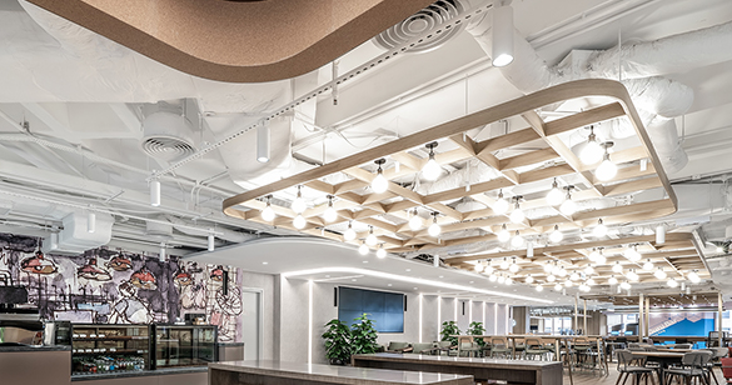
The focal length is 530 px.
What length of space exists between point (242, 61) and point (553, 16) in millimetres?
2144

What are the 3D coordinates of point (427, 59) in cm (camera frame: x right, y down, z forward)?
(45, -102, 428)

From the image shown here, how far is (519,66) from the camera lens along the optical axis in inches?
143

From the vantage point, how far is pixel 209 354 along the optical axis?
9637 mm

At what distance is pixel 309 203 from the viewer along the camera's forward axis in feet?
21.5

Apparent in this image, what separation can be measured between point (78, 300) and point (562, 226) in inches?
352

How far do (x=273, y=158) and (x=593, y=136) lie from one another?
2529 millimetres

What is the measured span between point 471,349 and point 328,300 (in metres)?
4.26

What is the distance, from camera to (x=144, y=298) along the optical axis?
36.8ft

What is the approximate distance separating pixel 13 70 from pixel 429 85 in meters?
2.91

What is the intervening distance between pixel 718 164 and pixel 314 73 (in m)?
5.23

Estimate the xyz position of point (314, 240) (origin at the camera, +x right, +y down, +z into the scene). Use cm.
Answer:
(-99, 91, 990)

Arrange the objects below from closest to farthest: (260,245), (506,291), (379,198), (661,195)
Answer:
(379,198) < (661,195) < (260,245) < (506,291)

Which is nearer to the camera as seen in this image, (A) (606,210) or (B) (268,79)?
(B) (268,79)

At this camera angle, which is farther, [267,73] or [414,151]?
[414,151]

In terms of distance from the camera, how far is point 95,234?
772cm

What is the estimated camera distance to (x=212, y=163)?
21.1ft

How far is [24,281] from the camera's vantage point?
934 centimetres

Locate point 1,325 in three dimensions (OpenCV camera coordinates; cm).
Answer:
(-526, 191, 705)

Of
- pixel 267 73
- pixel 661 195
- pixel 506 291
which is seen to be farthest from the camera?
pixel 506 291

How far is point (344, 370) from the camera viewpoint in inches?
227

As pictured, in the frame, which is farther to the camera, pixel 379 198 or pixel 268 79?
pixel 379 198

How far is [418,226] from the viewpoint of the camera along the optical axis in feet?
20.0
